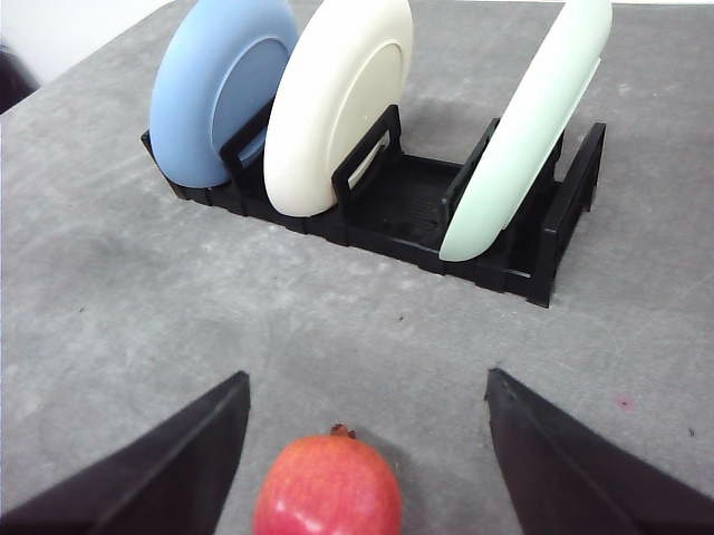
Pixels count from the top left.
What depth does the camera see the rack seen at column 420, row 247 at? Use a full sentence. The rack seen at column 420, row 247 sits 398 mm from the camera.
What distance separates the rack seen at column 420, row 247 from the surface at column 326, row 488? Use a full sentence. The vector from the rack seen at column 420, row 247 to the surface at column 326, row 488 has a length of 207 mm.
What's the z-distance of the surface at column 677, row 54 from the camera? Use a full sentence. The camera sees the surface at column 677, row 54 at a depth of 525 mm.
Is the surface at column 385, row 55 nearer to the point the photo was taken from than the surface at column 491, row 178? no
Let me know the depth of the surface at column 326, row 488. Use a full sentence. Seen from the camera, the surface at column 326, row 488 lies at a depth of 242 mm.
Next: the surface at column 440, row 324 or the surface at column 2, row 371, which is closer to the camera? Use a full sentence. Between the surface at column 440, row 324 and the surface at column 2, row 371, the one more in the foreground is the surface at column 440, row 324.
